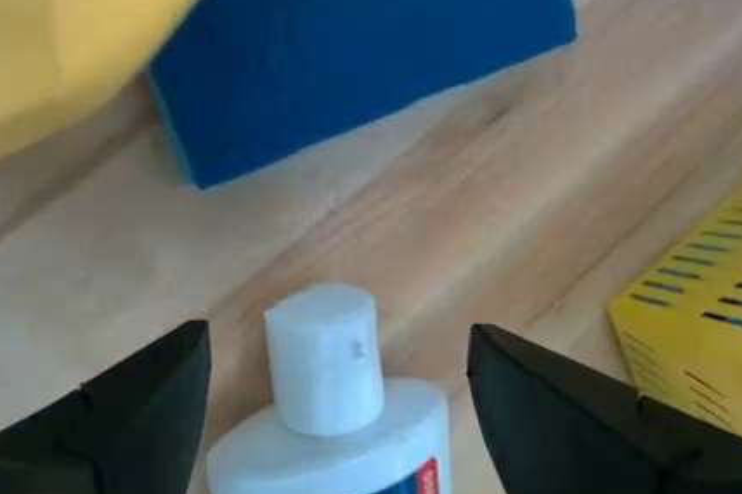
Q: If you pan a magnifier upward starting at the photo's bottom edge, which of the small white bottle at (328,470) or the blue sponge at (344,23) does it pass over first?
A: The small white bottle
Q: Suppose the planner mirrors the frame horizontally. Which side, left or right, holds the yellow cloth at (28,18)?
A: Right
